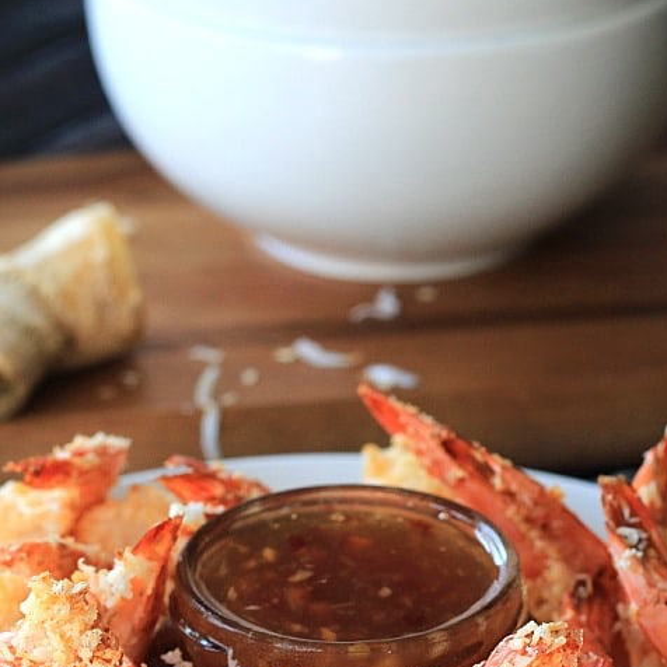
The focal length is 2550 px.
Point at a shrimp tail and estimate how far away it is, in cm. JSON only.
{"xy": [650, 578], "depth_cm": 46.9}
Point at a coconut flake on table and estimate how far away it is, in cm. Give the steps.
Location: (315, 355)
Edges: (275, 351), (358, 360)
Span in pixels = √((358 - 275)² + (360 - 351)²) = 83 px
Physical span ≈ 2.3 cm
Distance from the camera = focal length × physical span / span in pixels = 2550 × 2.3 / 83 = 70.7 cm
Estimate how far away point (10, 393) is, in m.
0.647
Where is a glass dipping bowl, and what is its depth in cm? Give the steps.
Location: (342, 592)
Edges: (171, 603), (519, 578)
Span in pixels = √((519 - 171)² + (603 - 578)²) = 349 px
Physical span ≈ 6.5 cm
Distance from the camera = focal length × physical span / span in pixels = 2550 × 6.5 / 349 = 47.5 cm
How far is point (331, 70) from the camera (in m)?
0.659
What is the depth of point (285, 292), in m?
0.732
